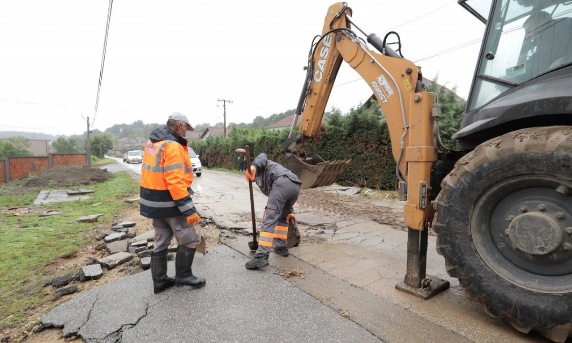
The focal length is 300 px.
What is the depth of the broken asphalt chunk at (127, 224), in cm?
615.6
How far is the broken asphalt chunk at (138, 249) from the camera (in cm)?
452.0
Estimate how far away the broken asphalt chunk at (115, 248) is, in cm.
469.5
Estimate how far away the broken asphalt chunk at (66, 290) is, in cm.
328.3
